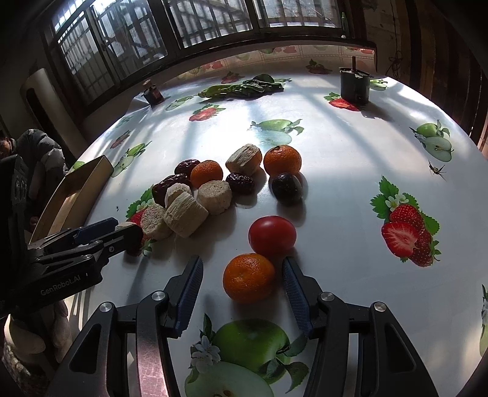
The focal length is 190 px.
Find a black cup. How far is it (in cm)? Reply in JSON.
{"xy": [354, 85], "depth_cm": 22.5}
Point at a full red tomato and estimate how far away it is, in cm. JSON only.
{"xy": [272, 234], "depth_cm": 11.7}
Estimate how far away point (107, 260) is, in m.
0.118
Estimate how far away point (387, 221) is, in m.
0.121
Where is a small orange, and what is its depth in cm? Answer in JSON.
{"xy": [249, 277], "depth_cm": 10.2}
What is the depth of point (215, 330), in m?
0.108
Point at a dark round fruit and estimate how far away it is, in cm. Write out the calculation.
Pixel: (286, 188)
Edges: (279, 174), (294, 204)
Size in the image = sqrt((294 - 279)^2 + (204 - 174)^2) = 34 px
Actual size ≈ 2.7 cm
Depth = focal length * actual size / size in the image = 190 * 2.7 / 34 = 15.1 cm
